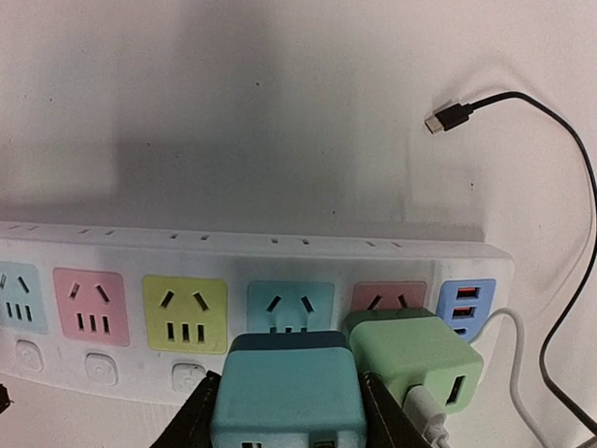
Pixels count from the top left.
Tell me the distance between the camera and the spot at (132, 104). Approximately 13.1 cm.
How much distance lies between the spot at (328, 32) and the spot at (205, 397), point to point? ~15.4 cm
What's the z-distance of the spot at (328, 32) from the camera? Roughly 13.9 cm.
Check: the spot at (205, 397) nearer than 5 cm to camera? No.
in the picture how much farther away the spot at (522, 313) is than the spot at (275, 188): 3.9 cm, approximately.
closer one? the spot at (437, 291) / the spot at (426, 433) The spot at (426, 433) is the nearer one.
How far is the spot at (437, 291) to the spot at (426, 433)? Best guess: 7.1 cm.
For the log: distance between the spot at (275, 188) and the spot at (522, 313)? Roughly 18.4 cm.
